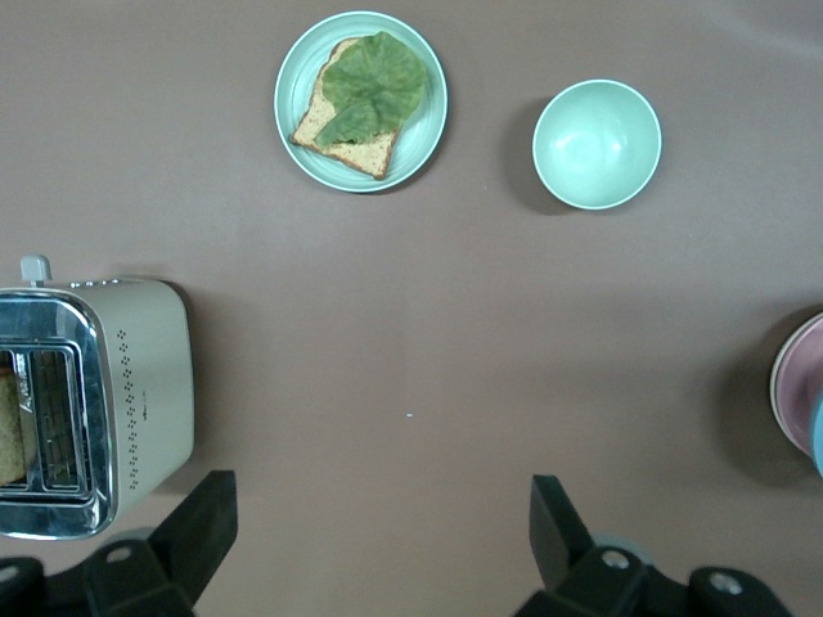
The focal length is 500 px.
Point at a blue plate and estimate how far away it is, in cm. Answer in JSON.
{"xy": [421, 131], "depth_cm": 57.8}
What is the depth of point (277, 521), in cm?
66.1
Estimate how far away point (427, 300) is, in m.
0.611
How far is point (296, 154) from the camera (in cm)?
58.1
